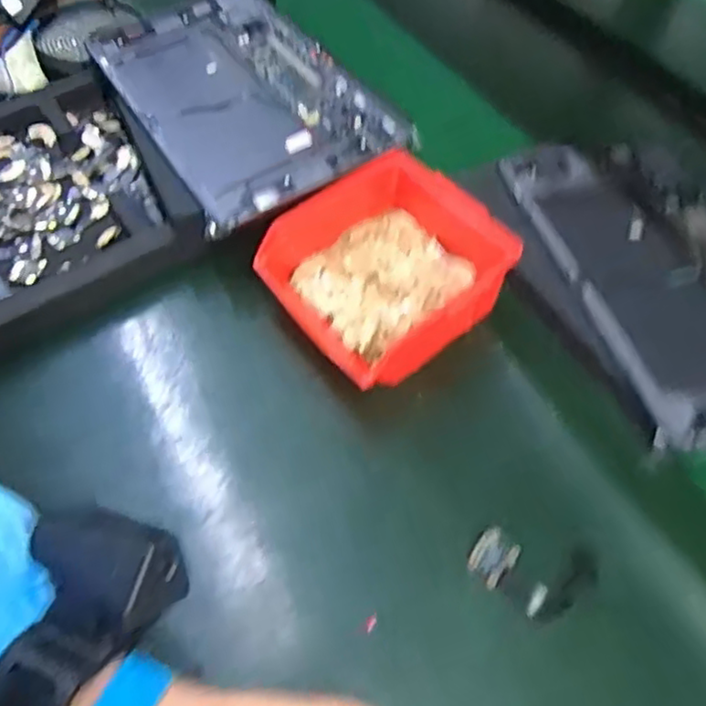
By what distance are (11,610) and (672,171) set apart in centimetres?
53.4

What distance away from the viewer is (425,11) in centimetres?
88.0

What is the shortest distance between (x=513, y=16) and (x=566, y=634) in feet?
2.476

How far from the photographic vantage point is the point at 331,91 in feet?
1.654

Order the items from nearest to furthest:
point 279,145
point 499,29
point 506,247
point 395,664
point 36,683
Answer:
1. point 36,683
2. point 395,664
3. point 506,247
4. point 279,145
5. point 499,29

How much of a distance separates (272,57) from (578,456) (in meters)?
0.379

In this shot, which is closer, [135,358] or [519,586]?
[519,586]

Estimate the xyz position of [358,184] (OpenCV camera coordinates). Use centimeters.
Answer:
(0.2, -12.3, 46.1)

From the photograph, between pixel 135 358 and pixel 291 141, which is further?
pixel 291 141

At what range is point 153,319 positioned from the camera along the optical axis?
0.450m

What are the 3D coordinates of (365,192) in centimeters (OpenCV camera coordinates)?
(0.8, -12.0, 47.1)

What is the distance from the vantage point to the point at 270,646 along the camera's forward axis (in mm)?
370

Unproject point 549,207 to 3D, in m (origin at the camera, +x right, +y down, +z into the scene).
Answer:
(0.152, -0.120, 0.526)

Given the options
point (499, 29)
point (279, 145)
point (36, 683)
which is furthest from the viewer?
point (499, 29)

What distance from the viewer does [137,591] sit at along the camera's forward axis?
272mm

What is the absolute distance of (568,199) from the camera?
0.528 metres

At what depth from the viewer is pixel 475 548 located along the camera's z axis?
1.315ft

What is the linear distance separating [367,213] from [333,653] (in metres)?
0.277

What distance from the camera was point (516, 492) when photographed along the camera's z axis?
0.417 metres

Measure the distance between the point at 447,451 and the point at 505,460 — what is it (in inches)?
1.32

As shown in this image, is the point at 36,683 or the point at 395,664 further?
the point at 395,664

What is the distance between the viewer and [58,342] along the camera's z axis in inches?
17.25

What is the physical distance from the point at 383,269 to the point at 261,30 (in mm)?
252
